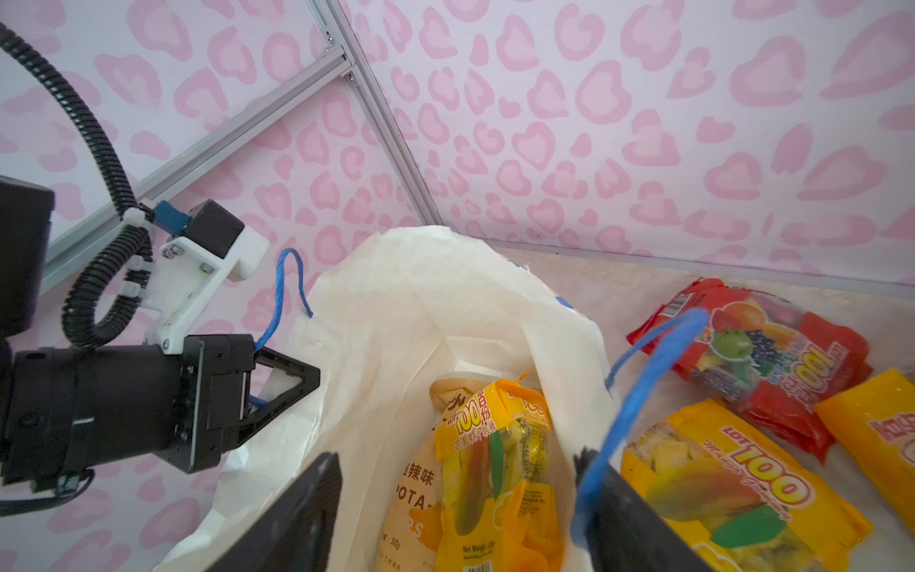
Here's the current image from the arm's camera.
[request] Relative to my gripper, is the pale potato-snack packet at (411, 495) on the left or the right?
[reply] Left.
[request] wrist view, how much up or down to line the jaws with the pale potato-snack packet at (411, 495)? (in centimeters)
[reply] Down by 26.0 cm.
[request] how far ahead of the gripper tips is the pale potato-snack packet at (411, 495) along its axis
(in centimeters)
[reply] 15.6 cm.
